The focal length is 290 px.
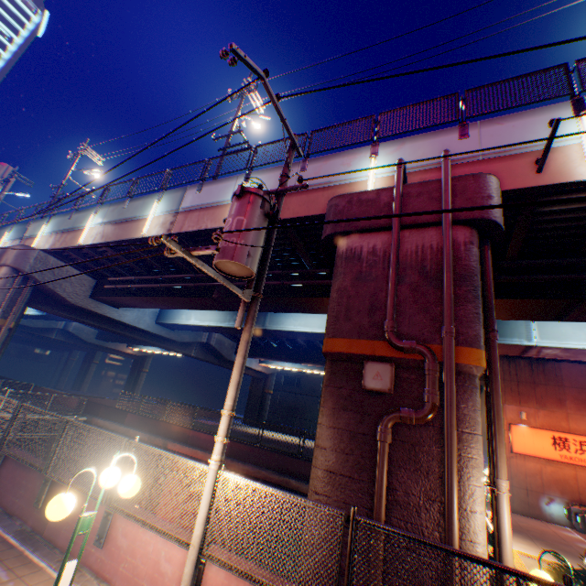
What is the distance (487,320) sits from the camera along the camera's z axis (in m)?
6.10

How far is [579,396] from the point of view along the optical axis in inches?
684

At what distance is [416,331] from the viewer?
6.11 m

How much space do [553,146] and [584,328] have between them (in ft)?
31.3

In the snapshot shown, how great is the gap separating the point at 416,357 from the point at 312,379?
46.1m

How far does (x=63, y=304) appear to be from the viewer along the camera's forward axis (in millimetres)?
19266

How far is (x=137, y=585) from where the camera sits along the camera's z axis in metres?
4.94

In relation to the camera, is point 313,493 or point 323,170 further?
point 323,170

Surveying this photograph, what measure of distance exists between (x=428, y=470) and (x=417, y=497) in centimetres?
49

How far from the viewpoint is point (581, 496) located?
15773mm

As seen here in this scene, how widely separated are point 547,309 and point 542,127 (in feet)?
18.1

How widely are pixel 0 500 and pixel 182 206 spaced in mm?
10813

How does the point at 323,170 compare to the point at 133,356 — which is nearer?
the point at 323,170

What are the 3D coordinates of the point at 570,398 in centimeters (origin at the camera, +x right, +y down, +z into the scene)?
(1660, 632, 1750)

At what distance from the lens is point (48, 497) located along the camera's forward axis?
6535 mm

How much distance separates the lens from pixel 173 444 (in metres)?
17.8

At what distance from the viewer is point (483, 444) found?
25609 millimetres

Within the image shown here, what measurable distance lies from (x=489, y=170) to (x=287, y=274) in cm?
797

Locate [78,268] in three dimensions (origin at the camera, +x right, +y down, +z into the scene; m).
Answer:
(-13.80, -1.56, 18.83)

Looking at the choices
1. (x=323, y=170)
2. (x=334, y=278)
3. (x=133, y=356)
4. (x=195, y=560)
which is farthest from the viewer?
(x=133, y=356)

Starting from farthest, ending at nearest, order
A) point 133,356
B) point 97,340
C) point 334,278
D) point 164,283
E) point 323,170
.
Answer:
point 133,356 → point 97,340 → point 164,283 → point 323,170 → point 334,278

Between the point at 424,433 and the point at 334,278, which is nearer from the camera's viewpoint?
the point at 424,433

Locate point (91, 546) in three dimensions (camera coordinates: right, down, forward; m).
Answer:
(-3.86, 4.84, 5.61)
